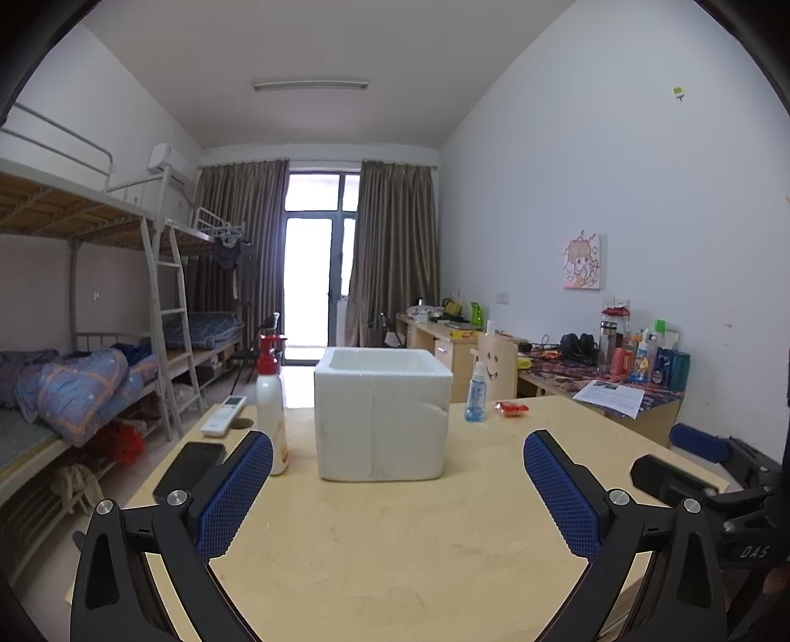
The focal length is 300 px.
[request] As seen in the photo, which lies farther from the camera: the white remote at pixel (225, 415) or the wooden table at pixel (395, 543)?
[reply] Of the white remote at pixel (225, 415) and the wooden table at pixel (395, 543), the more remote from the camera is the white remote.
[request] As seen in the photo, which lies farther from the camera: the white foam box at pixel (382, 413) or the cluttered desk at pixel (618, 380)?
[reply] Of the white foam box at pixel (382, 413) and the cluttered desk at pixel (618, 380), the more remote from the camera is the cluttered desk.
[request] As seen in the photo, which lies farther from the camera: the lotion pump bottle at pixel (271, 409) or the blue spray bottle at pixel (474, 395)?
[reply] Of the lotion pump bottle at pixel (271, 409) and the blue spray bottle at pixel (474, 395), the more remote from the camera is the blue spray bottle.
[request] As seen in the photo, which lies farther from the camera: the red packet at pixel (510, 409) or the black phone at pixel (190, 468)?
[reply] Of the red packet at pixel (510, 409) and the black phone at pixel (190, 468), the more remote from the camera is the red packet.
